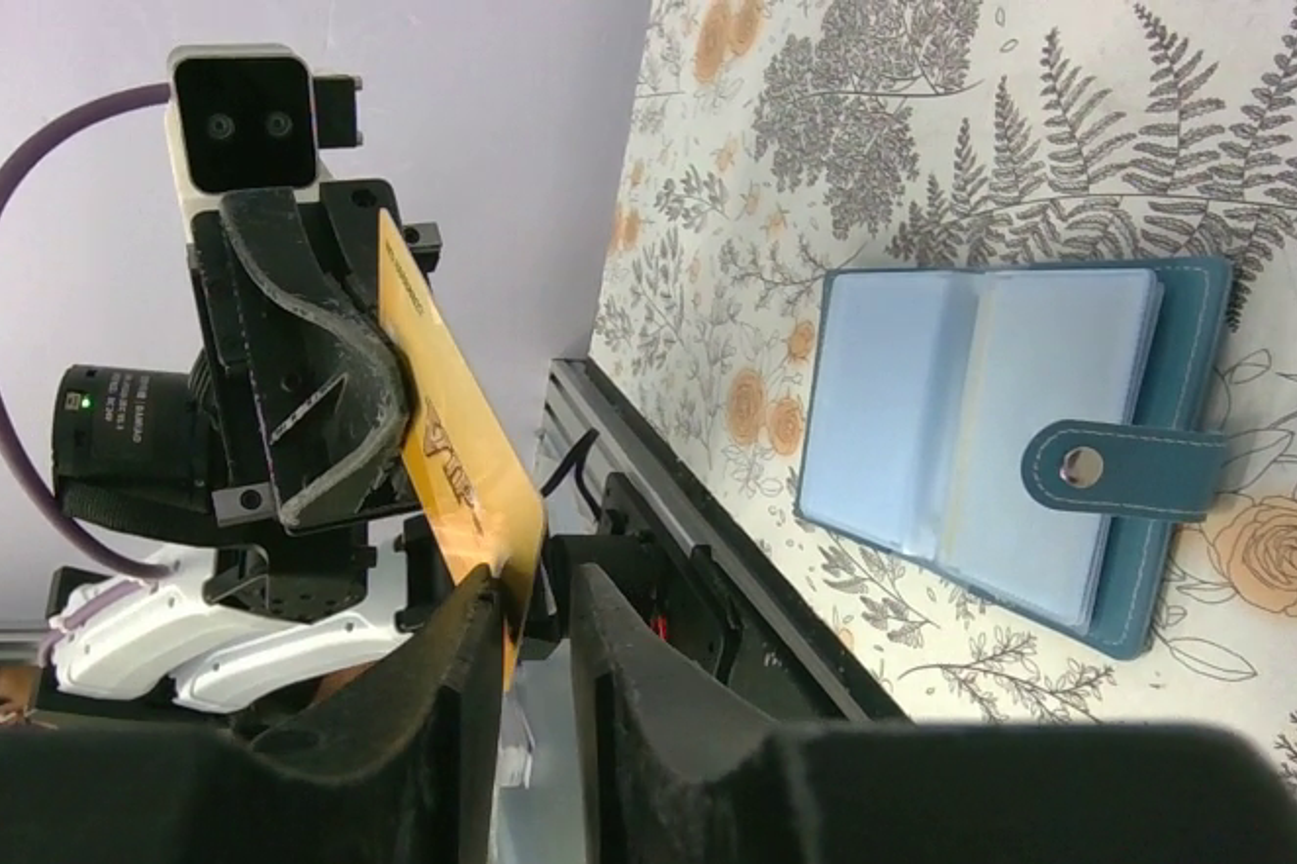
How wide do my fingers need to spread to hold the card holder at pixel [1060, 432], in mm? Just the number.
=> 100
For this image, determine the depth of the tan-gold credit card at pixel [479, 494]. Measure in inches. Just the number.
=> 5.9
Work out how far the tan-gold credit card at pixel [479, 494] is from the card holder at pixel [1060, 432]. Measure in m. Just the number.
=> 0.138
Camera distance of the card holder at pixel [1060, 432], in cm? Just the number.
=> 19.3
